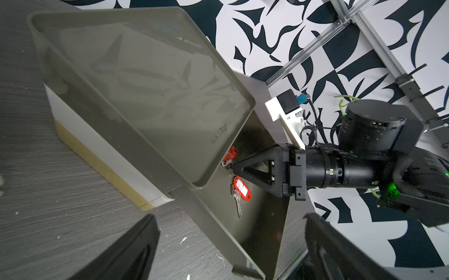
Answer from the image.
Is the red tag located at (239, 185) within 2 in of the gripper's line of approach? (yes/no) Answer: no
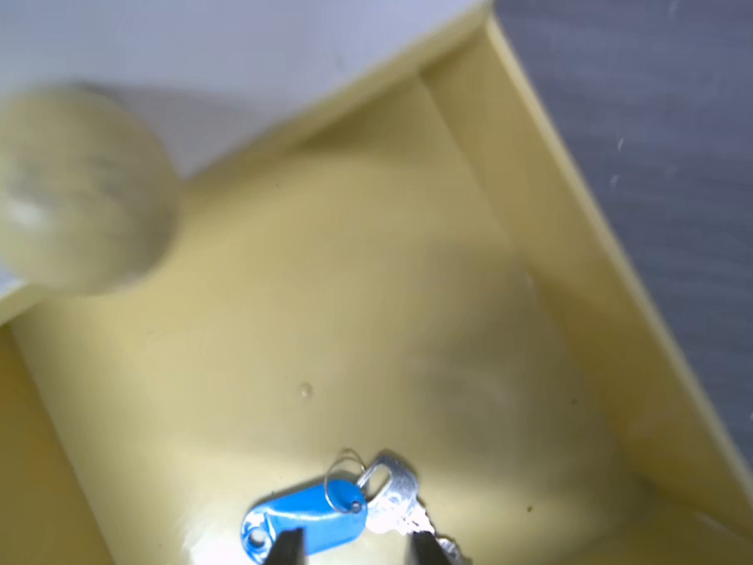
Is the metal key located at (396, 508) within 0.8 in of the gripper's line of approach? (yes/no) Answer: no
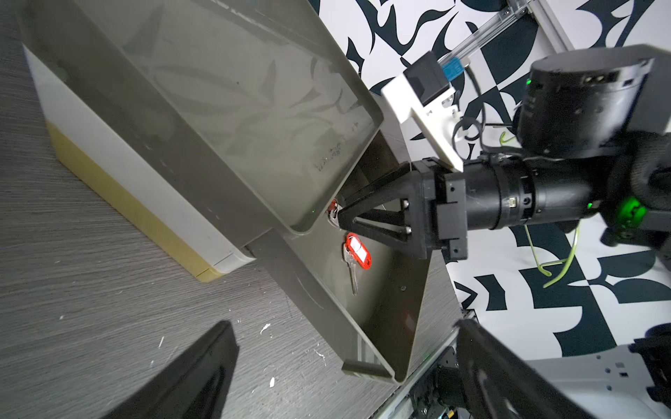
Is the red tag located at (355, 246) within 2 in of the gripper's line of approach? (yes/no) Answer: no
